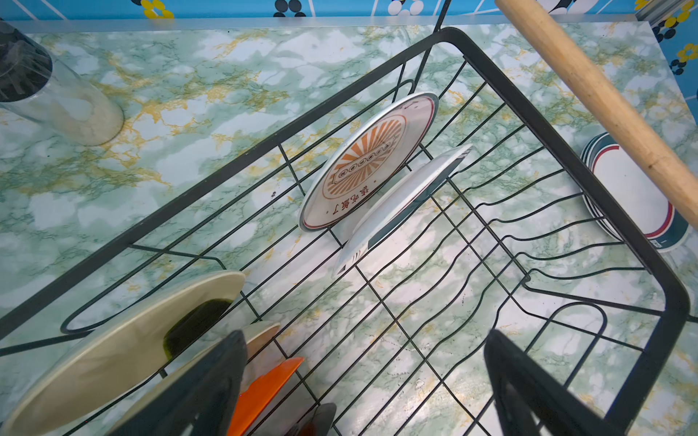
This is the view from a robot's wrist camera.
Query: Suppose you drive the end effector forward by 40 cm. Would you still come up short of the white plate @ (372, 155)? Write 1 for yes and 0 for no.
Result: 0
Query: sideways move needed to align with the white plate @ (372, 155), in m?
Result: 0.011 m to the right.
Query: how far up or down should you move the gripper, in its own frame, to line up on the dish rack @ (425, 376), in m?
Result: 0.226 m down.
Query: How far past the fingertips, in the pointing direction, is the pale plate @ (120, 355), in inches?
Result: 1.8 in.
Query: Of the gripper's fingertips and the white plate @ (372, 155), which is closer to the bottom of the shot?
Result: The gripper's fingertips.
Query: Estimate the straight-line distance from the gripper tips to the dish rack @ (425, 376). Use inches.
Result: 10.5 in.
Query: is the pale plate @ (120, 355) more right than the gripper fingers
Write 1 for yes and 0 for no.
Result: 0
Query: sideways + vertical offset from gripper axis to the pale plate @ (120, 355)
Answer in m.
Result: 0.166 m to the left / 0.075 m down.
